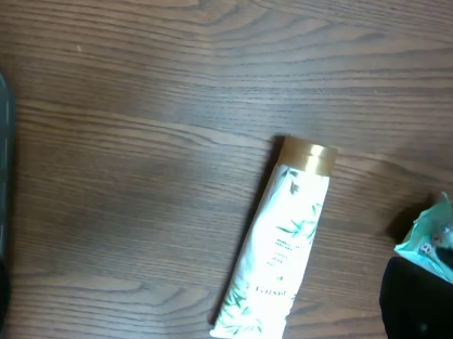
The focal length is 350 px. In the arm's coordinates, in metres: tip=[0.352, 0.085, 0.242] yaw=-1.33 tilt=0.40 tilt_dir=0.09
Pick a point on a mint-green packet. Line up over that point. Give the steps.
Mint-green packet: pixel (438, 232)
Where the gripper would land: (172, 172)
Offset right in the image ≈ 0.246 m
Offset up in the image ≈ -0.050 m
Image right, in the arm's axes = (cos(yaw), sin(yaw)) = (cos(-1.33), sin(-1.33)) = (0.238, -0.971)
Image up, in the arm's axes = (-sin(yaw), cos(yaw)) = (0.971, 0.238)
Move = offset right × image right + offset up × image up = 0.246 × (0.238, -0.971) + (-0.050) × (0.971, 0.238) = (0.010, -0.251) m
Target = tip + move = (0.352, 0.085) + (0.010, -0.251) = (0.362, -0.166) m
Distance to move = √(0.010² + (-0.251)²) = 0.251 m
Lined up already (within 0.02 m)? 0.251 ≥ 0.02, so no
